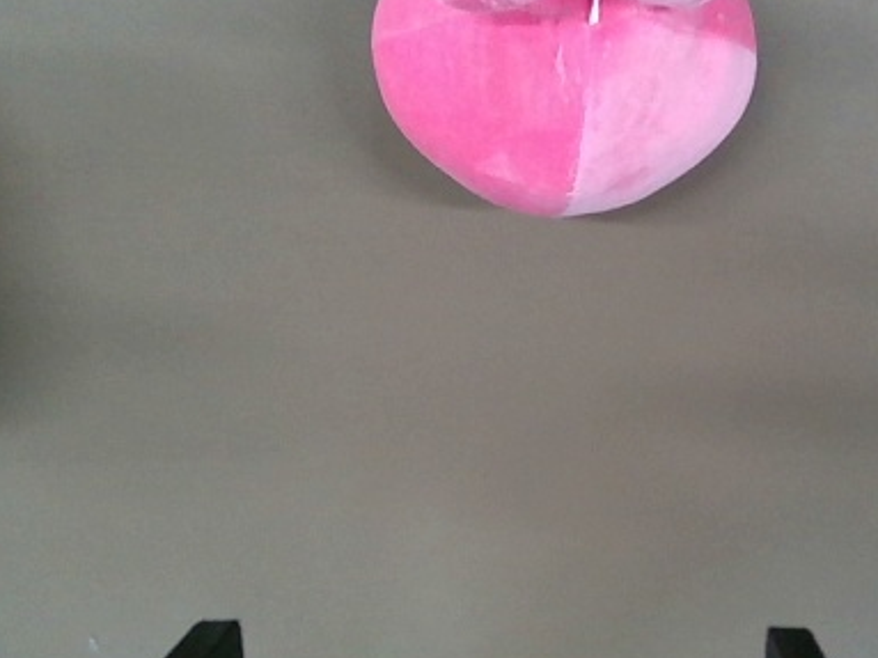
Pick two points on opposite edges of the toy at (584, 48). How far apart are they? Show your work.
True size: about 18.1 cm
Edge pixels: (374, 48), (755, 48)
Size in the image = 755 - 374 = 381 px
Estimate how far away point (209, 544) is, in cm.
61.3
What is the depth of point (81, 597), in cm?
62.6
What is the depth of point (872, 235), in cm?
54.5
